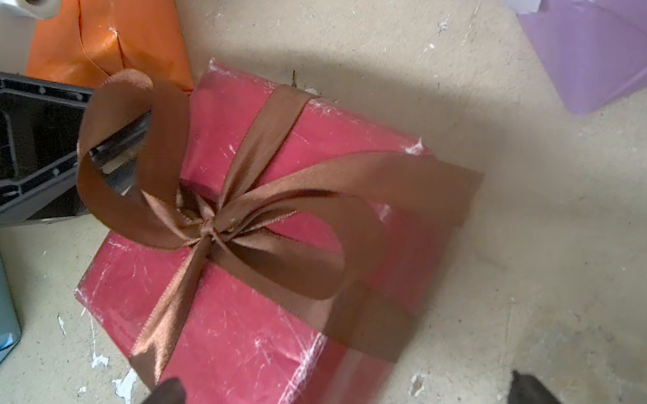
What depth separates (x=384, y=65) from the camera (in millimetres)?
261

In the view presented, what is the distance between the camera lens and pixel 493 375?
0.19 m

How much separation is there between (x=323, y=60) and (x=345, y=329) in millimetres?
188

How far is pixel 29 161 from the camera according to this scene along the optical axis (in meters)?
0.20

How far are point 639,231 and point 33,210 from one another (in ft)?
0.89

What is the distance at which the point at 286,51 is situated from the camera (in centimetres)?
30.5

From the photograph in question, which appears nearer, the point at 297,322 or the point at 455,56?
the point at 297,322

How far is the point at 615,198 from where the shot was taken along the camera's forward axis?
0.18 meters

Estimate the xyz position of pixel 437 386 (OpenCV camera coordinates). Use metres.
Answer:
(0.053, 0.078, 0.197)

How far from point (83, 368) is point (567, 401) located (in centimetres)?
29.4

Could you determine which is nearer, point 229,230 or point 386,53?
point 229,230

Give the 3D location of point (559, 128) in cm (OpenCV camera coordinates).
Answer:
(11.8, -3.5, 20.2)

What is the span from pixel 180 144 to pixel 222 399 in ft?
0.34

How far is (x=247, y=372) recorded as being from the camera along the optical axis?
15.7 centimetres

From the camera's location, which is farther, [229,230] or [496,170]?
[496,170]

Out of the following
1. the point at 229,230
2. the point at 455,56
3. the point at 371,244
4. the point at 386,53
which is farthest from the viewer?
the point at 386,53

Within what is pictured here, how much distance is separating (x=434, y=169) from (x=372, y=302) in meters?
0.05

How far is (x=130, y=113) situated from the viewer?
18.3 centimetres

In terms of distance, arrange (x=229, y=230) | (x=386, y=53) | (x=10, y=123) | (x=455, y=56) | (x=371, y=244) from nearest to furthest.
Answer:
1. (x=371, y=244)
2. (x=229, y=230)
3. (x=10, y=123)
4. (x=455, y=56)
5. (x=386, y=53)

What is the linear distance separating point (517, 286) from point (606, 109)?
0.09 metres

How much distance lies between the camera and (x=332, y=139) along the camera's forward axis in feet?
0.56

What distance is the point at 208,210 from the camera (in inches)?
7.19

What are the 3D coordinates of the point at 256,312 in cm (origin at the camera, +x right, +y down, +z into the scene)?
(-2.5, 3.8, 16.4)
